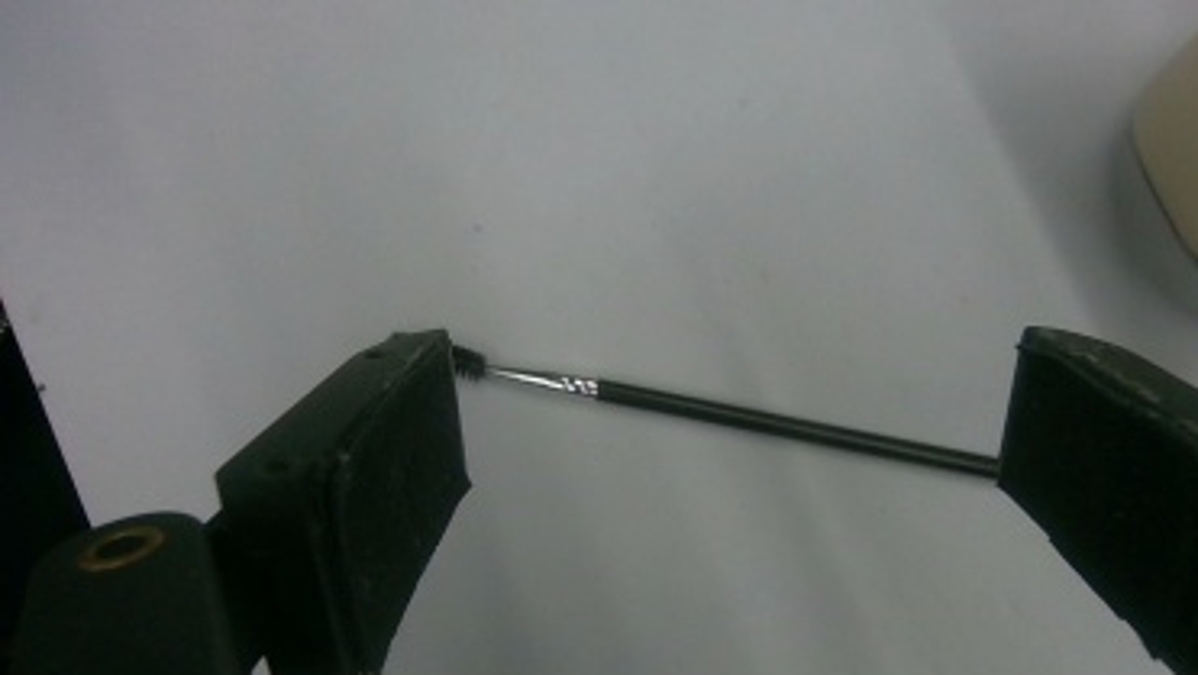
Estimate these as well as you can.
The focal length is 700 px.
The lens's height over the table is 0.184 m.
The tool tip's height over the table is 0.072 m.
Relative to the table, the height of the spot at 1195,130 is 0.025 m.
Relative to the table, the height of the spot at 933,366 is 0.000 m.
